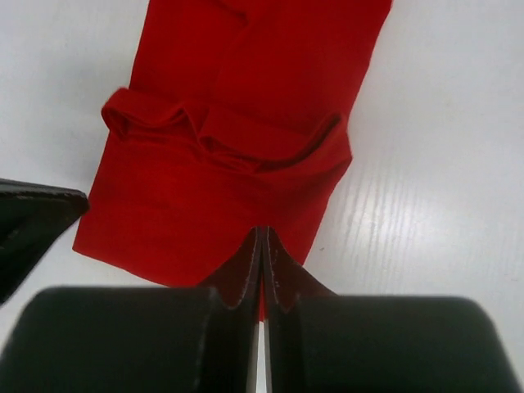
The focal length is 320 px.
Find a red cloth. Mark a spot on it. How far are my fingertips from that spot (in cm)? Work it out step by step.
Where the fingertips would meet: at (259, 238), depth ≈ 14.9 cm
Red cloth: at (228, 143), depth ≈ 21.1 cm
Ahead = object depth - fingertip depth = 21.1 - 14.9 = 6.2 cm
Right of the fingertips ≈ -2.2 cm
Down from the fingertips ≈ -5.5 cm
Distance = √(ahead² + right² + down²) = √(6.2² + (-2.2)² + (-5.5)²) = 8.6 cm
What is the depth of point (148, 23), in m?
0.26
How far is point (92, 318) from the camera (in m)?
0.03
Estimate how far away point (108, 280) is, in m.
0.28
